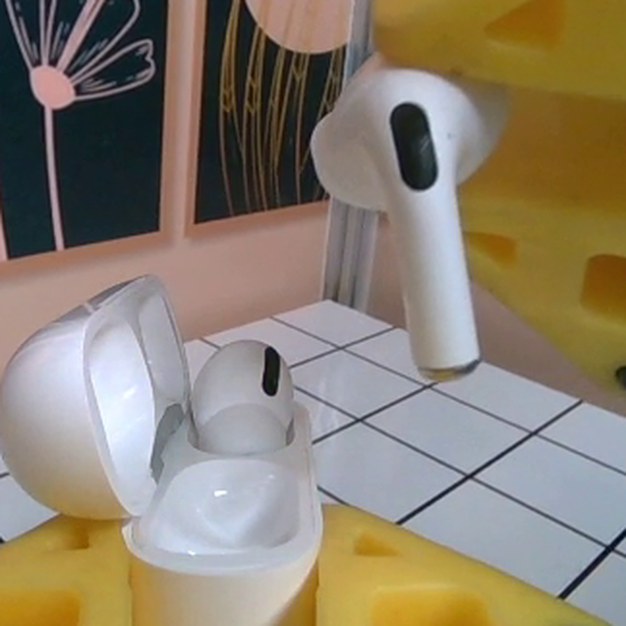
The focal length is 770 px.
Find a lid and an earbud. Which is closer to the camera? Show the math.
Lid: at (93, 397), depth ~ 7.4 cm
Earbud: at (242, 387), depth ~ 10.1 cm
Comparison: 7.4 < 10.1
Closer to the camera: lid
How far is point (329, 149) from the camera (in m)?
0.08
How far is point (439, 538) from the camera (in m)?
0.49
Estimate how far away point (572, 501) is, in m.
0.53
